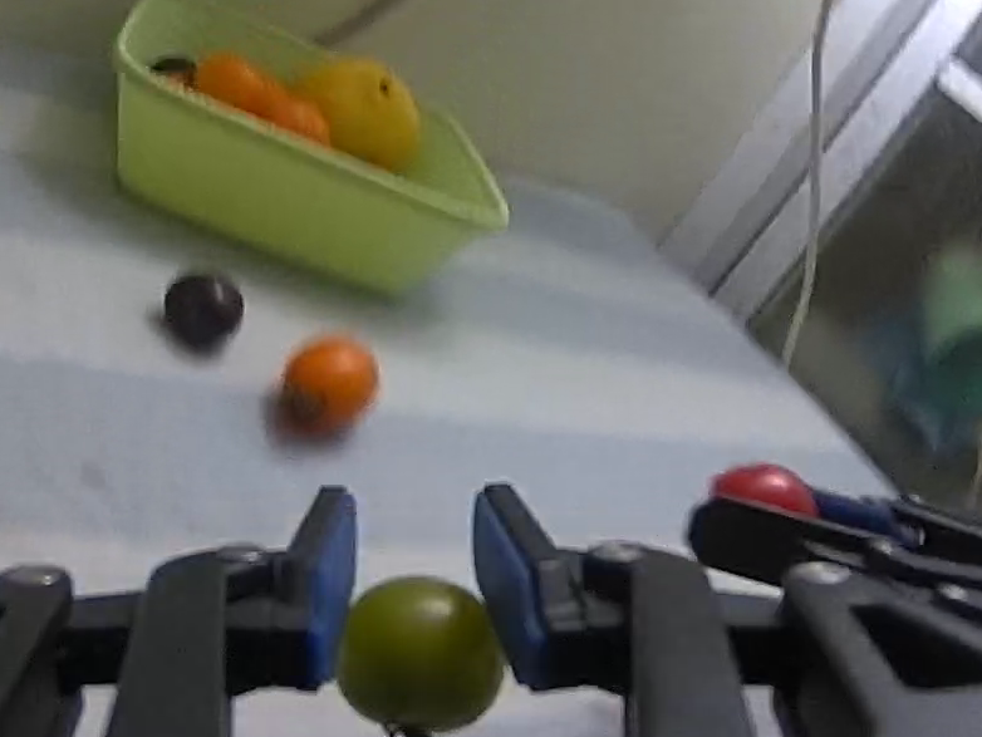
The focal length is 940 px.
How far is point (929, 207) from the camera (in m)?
0.676
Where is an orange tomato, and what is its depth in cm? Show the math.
Position in the image: (333, 373)
Endpoints: (288, 423), (365, 346)
Apparent size = sqrt((365 - 288)**2 + (423 - 346)**2) = 109 px
True size ~ 3.4 cm
Distance = focal length * true size / apparent size = 940 * 3.4 / 109 = 29.3 cm
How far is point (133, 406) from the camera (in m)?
0.258
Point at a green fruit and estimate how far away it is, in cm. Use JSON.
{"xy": [417, 657], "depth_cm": 13.0}
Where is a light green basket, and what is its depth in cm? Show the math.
Position in the image: (194, 158)
Endpoints: (117, 76), (495, 233)
Apparent size = sqrt((495 - 117)**2 + (233 - 76)**2) = 409 px
True size ~ 15.9 cm
Distance = focal length * true size / apparent size = 940 * 15.9 / 409 = 36.5 cm
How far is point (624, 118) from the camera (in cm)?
67.7
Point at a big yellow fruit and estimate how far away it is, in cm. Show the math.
Position in the image: (368, 107)
Endpoints: (331, 61), (406, 167)
Apparent size = sqrt((406 - 331)**2 + (167 - 61)**2) = 130 px
True size ~ 6.4 cm
Distance = focal length * true size / apparent size = 940 * 6.4 / 130 = 46.3 cm
